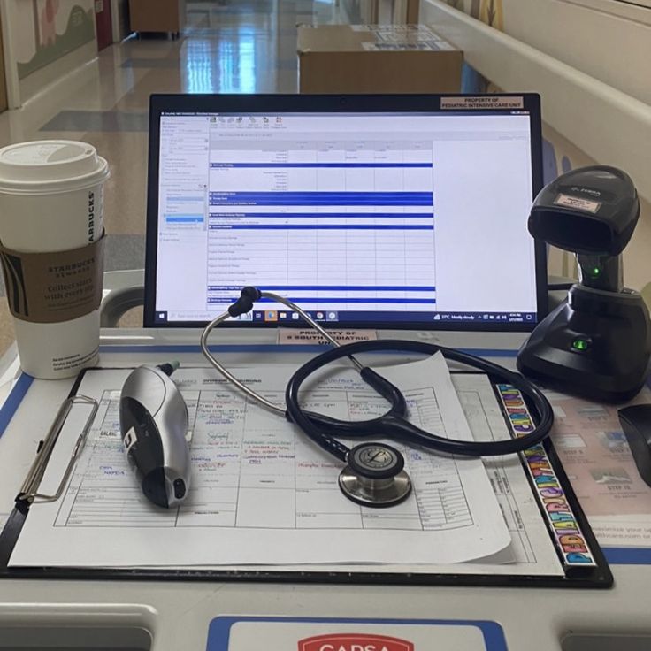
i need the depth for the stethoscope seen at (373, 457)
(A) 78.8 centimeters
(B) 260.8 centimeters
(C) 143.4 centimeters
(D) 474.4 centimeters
A
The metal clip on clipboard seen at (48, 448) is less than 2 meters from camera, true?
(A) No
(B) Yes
B
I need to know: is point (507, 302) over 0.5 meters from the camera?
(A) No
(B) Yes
B
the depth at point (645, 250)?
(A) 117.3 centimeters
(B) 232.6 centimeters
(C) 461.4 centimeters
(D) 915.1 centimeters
A
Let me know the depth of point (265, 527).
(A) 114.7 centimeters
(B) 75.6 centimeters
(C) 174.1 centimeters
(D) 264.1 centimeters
B
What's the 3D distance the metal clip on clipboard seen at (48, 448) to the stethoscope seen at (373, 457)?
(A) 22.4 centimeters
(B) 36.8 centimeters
A
